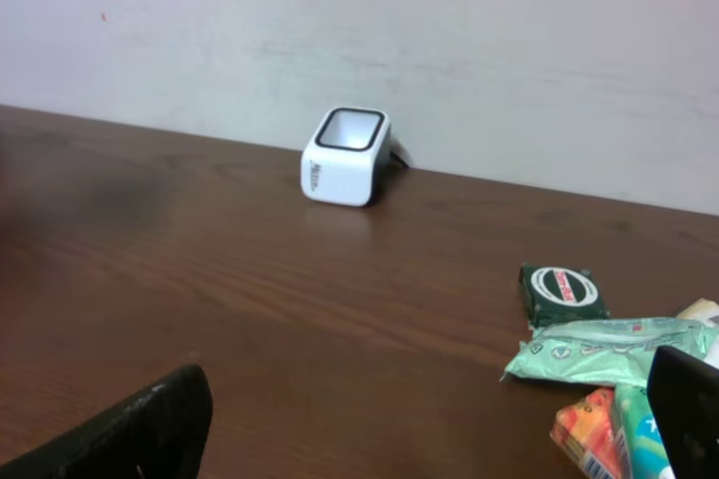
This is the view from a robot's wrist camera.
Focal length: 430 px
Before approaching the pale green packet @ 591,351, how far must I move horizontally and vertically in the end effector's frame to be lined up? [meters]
right 0.110, down 0.110

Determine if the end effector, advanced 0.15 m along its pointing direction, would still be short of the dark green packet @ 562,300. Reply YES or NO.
YES

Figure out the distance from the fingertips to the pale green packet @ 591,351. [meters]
0.216

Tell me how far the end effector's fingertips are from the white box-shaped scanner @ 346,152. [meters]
0.428

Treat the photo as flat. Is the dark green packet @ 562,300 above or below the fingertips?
above

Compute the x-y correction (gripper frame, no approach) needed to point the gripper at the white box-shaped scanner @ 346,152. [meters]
left 0.085, down 0.045

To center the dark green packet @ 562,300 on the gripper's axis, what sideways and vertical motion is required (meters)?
right 0.116, down 0.121

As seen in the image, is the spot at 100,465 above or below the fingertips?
below

